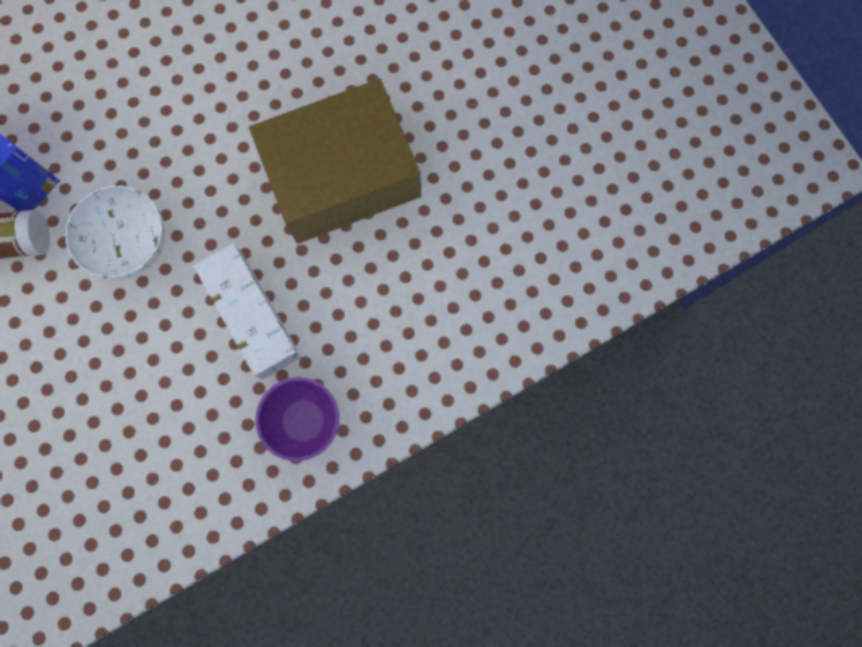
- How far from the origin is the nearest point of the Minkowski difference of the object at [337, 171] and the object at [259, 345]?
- Roughly 7cm
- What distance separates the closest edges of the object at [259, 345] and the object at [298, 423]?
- Roughly 2cm
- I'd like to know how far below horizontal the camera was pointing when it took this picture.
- Roughly 79 deg
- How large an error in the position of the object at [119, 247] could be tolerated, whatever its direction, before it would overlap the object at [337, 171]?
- Roughly 14cm
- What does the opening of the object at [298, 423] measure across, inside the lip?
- Roughly 9cm
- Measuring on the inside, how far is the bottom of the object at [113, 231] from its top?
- Roughly 5cm
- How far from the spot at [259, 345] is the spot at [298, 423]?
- Roughly 11cm
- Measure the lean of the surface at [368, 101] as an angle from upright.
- Roughly 90 deg
